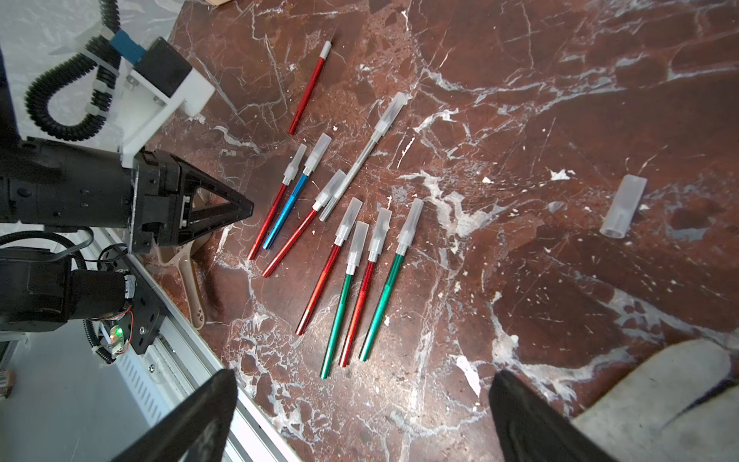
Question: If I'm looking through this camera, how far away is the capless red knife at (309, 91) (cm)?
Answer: Around 32.0 cm

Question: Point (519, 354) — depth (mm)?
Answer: Around 189 mm

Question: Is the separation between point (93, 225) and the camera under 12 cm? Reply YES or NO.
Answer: NO

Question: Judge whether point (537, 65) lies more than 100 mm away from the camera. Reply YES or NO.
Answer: YES

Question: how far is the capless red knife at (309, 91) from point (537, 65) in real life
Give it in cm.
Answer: Around 23.7 cm

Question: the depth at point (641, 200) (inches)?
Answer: Around 7.0 in

